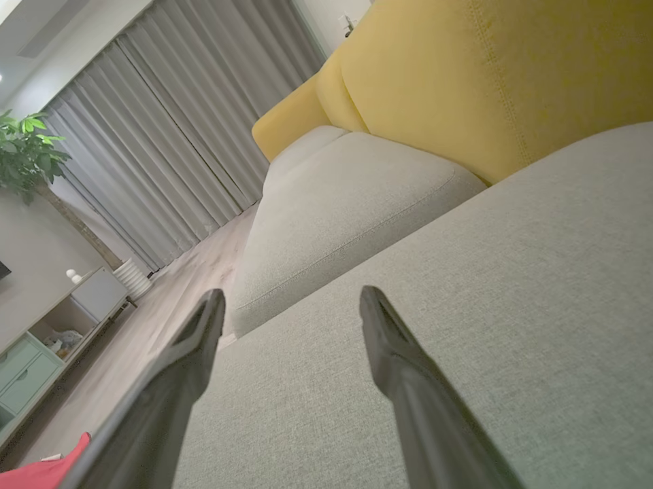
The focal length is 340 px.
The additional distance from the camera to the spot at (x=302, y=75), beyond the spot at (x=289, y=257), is 2629 mm.
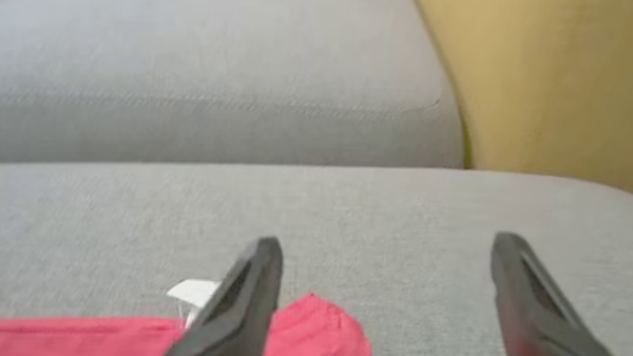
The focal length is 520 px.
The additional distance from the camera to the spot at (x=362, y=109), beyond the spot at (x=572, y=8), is 112 mm.
